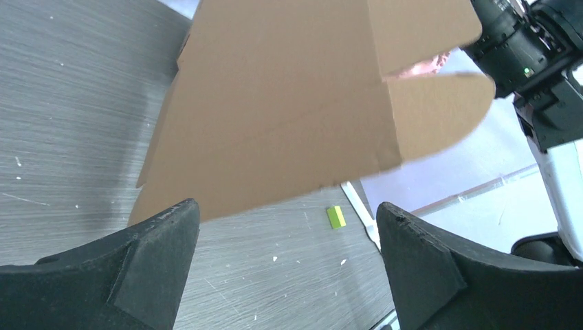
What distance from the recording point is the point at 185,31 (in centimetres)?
58.8

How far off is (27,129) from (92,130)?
0.063 metres

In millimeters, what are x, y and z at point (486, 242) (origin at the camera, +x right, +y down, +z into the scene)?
(516, 199, 778)

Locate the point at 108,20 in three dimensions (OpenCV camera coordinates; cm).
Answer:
(-28.0, -22.5, 45.1)

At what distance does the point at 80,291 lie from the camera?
0.209 feet

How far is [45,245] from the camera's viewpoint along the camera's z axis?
281 mm

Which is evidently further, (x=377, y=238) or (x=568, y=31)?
(x=377, y=238)

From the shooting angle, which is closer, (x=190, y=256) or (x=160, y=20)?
(x=190, y=256)

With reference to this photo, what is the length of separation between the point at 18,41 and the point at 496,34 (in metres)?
0.524

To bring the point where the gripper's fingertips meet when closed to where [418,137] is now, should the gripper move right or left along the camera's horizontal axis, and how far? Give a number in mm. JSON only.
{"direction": "right", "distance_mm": 72}

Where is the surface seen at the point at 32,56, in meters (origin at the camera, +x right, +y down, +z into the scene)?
(-0.302, -0.129, 0.343)

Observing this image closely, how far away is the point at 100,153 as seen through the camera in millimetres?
357

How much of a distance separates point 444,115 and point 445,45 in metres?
0.041

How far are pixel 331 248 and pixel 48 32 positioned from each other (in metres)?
0.609

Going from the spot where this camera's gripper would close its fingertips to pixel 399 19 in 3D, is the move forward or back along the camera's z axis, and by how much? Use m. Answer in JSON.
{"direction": "forward", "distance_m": 0.029}

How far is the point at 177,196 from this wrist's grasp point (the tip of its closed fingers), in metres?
0.121

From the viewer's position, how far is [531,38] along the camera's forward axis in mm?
299

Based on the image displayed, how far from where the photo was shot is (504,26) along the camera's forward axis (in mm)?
297

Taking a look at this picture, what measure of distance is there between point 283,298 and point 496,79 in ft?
1.415

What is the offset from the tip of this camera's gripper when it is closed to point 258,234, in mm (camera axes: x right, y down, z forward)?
(-53, 98, 363)

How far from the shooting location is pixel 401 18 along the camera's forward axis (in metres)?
0.178

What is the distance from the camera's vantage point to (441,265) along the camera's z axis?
0.082 metres

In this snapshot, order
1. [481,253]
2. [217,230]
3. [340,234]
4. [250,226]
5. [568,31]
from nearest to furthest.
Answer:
1. [481,253]
2. [568,31]
3. [217,230]
4. [250,226]
5. [340,234]

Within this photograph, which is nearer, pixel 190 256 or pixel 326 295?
pixel 190 256

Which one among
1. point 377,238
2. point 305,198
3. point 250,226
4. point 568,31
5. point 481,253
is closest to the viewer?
point 481,253

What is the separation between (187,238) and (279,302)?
1.321 ft

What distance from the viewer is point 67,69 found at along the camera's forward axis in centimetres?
36.8
